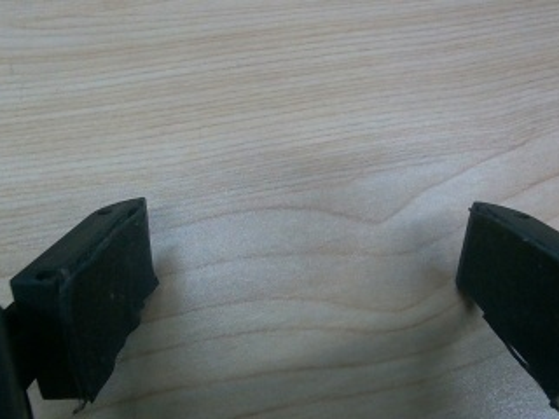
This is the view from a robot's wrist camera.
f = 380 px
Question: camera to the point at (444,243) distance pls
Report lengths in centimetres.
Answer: Estimated at 12.0 cm.

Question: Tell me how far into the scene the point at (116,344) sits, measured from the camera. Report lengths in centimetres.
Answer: Maybe 7.5 cm.

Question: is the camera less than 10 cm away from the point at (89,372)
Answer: yes

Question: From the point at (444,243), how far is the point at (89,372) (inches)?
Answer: About 4.0 in apart.

